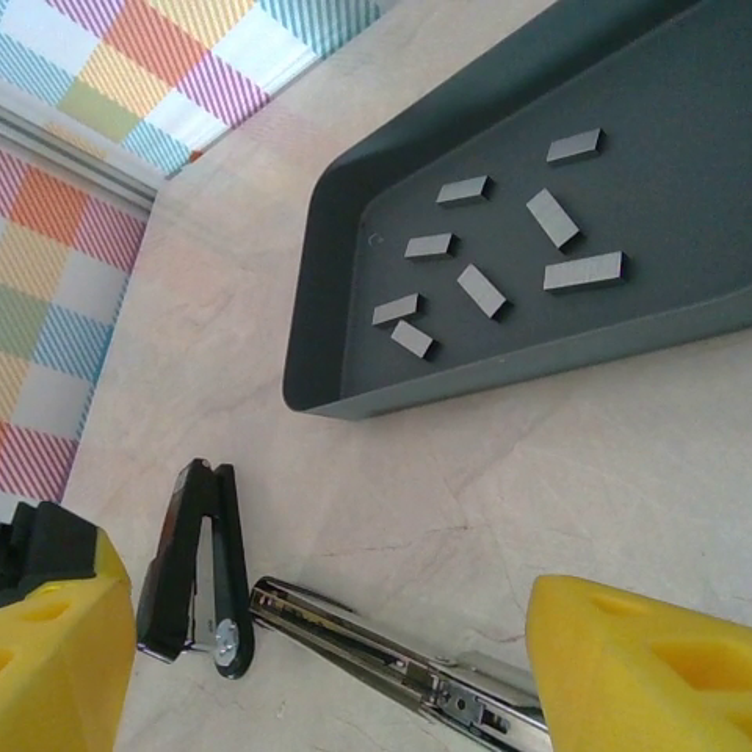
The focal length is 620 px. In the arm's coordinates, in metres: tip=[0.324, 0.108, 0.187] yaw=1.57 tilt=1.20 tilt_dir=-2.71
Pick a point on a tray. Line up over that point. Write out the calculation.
Tray: at (342, 384)
Going straight down, the gripper lands at: (739, 684)
Gap right in the image ≈ -0.173 m
Gap up in the image ≈ 0.189 m
Image right, in the arm's axes = (cos(yaw), sin(yaw)) = (cos(1.57), sin(1.57)) = (0.001, 1.000)
Image up, in the arm's axes = (-sin(yaw), cos(yaw)) = (-1.000, 0.001)
Move = gap right × image right + gap up × image up = -0.173 × (0.001, 1.000) + 0.189 × (-1.000, 0.001) = (-0.189, -0.173) m
Target = tip + move = (0.324, 0.108) + (-0.189, -0.173) = (0.135, -0.065) m
Distance to move = √((-0.189)² + (-0.173)²) = 0.256 m
Already lined up (within 0.02 m)? 0.256 ≥ 0.02, so no
